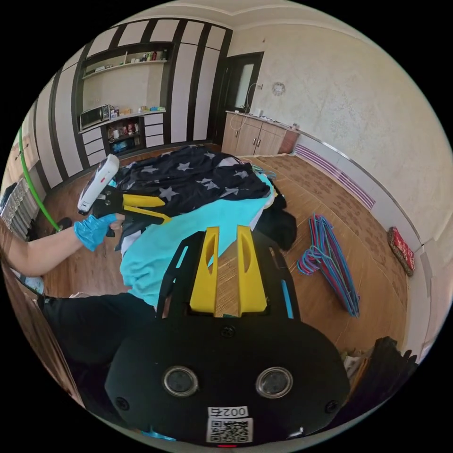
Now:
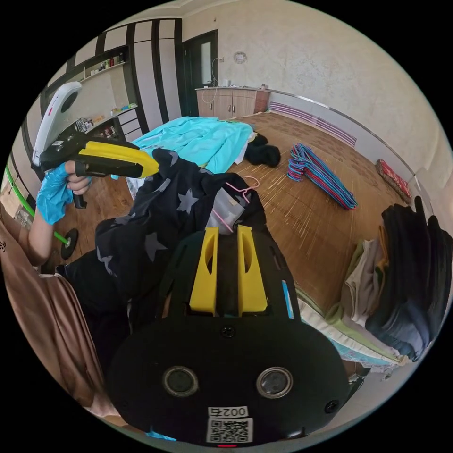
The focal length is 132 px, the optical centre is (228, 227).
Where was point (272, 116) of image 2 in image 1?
[296, 162]
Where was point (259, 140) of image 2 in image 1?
[277, 205]
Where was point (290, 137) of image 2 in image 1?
[310, 196]
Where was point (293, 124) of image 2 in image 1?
[315, 175]
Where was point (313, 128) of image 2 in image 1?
[334, 182]
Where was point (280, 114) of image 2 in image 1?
[304, 160]
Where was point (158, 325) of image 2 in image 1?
on the gripper
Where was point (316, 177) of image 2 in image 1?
[328, 273]
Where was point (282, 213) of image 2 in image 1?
hidden
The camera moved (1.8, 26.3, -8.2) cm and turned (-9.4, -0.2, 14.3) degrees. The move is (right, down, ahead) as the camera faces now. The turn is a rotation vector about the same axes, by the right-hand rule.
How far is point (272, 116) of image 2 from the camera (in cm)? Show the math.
Match in image 1: (296, 162)
Lens distortion: too large to triangulate
Depth ≈ 148.8 cm
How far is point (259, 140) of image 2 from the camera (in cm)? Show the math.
Match in image 1: (277, 205)
Lens distortion: too large to triangulate
Depth ≈ 70.1 cm
